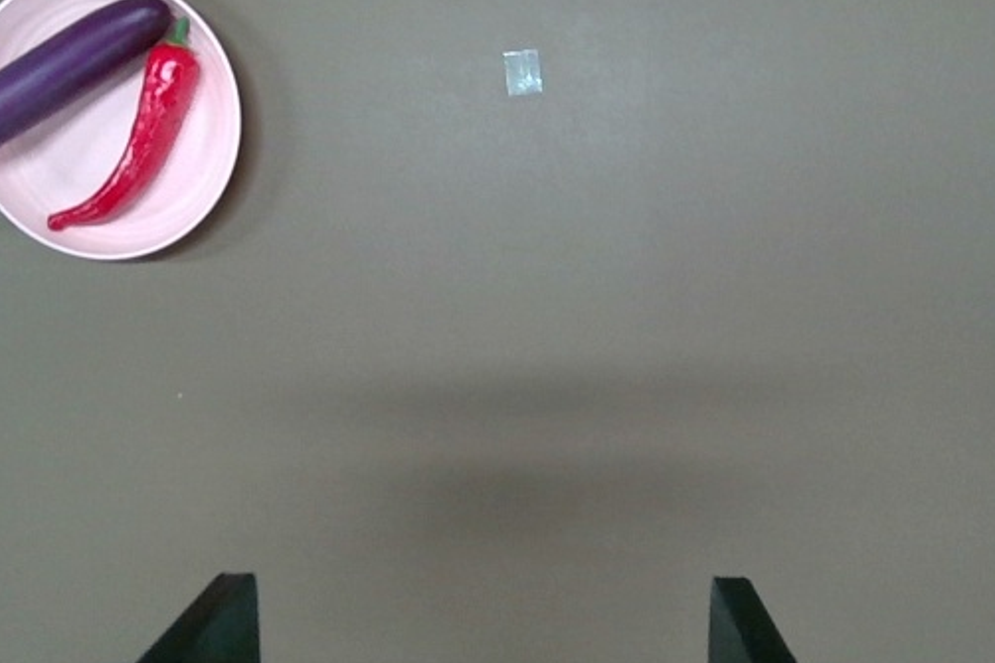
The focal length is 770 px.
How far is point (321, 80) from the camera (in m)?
0.546
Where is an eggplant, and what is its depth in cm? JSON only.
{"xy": [84, 54], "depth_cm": 51.0}
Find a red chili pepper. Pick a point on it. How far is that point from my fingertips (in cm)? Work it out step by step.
Where the fingertips would meet: at (488, 591), depth: about 16.4 cm
Red chili pepper: at (171, 74), depth: about 52.1 cm
Forward = object depth - fingertip depth = 52.1 - 16.4 = 35.7 cm
Right of the fingertips: about -23.9 cm
Down from the fingertips: about -21.8 cm
Straight-line distance = sqrt(forward^2 + right^2 + down^2) = sqrt(35.7^2 + (-23.9)^2 + (-21.8)^2) = 48.2 cm
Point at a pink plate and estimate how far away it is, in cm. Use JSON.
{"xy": [62, 159], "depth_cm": 55.3}
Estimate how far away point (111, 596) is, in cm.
59.7
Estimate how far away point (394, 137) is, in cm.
54.9
